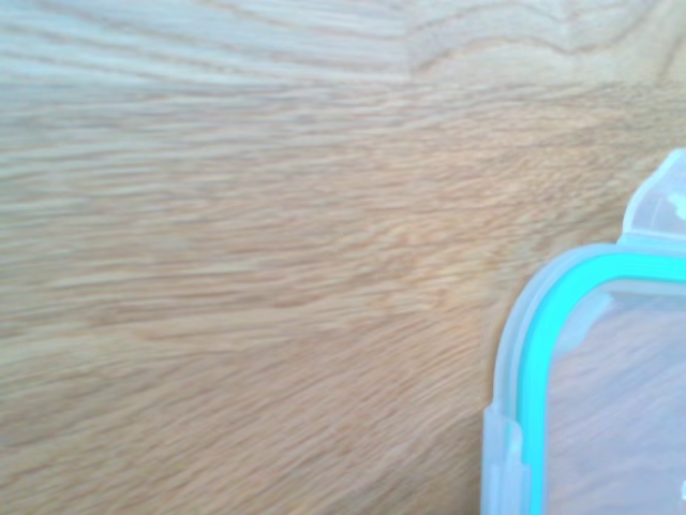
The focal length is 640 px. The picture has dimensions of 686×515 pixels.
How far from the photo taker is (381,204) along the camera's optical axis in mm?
139

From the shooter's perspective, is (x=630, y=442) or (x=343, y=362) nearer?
(x=343, y=362)

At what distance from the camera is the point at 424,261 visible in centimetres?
14.4

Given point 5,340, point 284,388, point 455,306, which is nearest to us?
point 5,340

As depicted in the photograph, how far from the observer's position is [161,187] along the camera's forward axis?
0.381 ft

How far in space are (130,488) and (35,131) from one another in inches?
2.46

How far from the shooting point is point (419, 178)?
14.4cm

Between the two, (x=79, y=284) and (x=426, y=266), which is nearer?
(x=79, y=284)

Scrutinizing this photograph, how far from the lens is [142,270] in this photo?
0.114 m

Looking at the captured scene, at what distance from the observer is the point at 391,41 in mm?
141

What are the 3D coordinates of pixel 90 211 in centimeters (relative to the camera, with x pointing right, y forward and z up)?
(-4.5, 11.0, 0.9)

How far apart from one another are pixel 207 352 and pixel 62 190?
3.8cm

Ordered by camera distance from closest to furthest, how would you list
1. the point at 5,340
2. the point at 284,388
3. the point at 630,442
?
the point at 5,340
the point at 284,388
the point at 630,442

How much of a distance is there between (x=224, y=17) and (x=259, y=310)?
5.6 cm

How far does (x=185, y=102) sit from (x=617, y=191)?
11.7cm

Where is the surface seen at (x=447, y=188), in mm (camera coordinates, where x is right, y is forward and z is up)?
(22, 147, 17)

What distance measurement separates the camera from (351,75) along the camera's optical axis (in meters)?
0.136

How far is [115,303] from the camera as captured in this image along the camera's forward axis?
112mm

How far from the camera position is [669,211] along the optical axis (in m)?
0.184

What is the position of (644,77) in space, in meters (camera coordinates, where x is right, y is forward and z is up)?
(0.082, 0.182, 0.052)

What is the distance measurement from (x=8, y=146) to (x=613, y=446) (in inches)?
6.17

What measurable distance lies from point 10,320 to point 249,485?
0.052m
